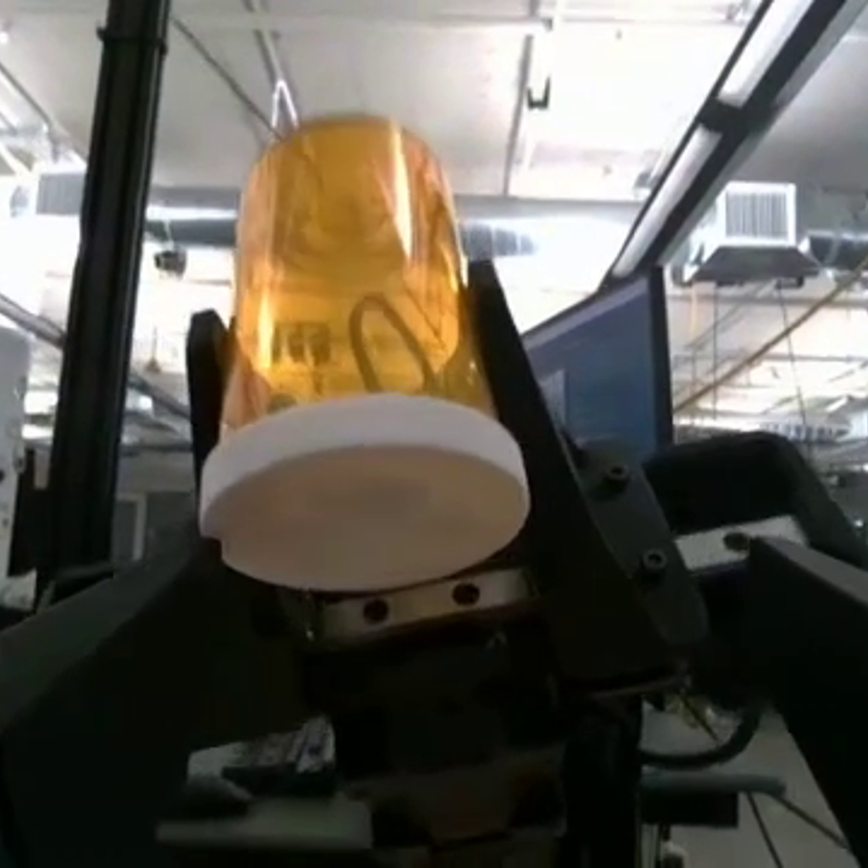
the white cap at (362,493) distance from viewpoint = 4 inches
